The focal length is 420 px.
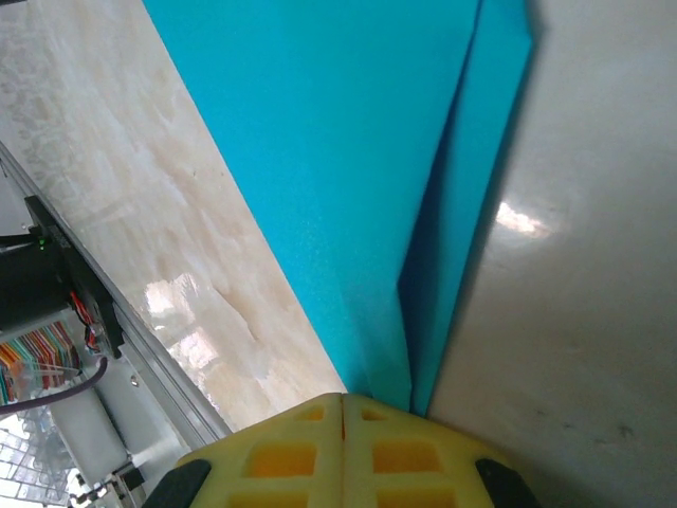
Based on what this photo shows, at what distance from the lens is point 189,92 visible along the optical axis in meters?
0.098

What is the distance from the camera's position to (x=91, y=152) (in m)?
0.190

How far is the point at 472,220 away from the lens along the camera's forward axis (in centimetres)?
5.6

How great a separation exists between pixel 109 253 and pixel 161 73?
0.162m

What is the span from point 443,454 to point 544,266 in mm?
34

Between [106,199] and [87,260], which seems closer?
[106,199]

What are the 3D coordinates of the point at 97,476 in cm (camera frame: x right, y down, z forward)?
(-38.1, 34.5, 65.1)

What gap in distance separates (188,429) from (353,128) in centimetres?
24.8

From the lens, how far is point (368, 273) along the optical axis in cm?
7.2

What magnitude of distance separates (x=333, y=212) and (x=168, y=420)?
26.4 centimetres

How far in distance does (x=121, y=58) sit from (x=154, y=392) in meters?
0.229

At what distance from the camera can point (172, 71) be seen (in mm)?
104

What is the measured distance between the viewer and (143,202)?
0.159 meters

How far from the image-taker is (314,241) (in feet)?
0.262

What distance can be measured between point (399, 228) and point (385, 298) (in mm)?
14

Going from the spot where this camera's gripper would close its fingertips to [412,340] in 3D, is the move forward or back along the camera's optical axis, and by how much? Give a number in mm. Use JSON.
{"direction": "back", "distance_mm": 20}

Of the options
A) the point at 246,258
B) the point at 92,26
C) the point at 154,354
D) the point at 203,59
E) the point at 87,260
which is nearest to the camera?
the point at 203,59

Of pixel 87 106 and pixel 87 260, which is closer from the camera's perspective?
pixel 87 106

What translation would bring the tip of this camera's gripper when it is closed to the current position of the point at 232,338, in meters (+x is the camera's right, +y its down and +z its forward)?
(-0.037, -0.008, 0.048)

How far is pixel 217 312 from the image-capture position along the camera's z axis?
14.3 centimetres

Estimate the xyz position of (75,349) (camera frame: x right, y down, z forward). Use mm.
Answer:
(-465, 161, 729)

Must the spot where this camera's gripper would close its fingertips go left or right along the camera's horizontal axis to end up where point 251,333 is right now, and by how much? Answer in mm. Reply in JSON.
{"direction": "left", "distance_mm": 27}

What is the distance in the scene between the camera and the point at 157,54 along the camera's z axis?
10.7 cm

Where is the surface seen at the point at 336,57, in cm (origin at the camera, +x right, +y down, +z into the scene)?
(0.0, -2.9, 5.9)

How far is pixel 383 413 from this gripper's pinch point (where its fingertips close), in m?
0.017

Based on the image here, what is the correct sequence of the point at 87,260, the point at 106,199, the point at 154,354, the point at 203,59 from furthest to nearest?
the point at 87,260
the point at 154,354
the point at 106,199
the point at 203,59

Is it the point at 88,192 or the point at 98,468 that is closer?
the point at 88,192
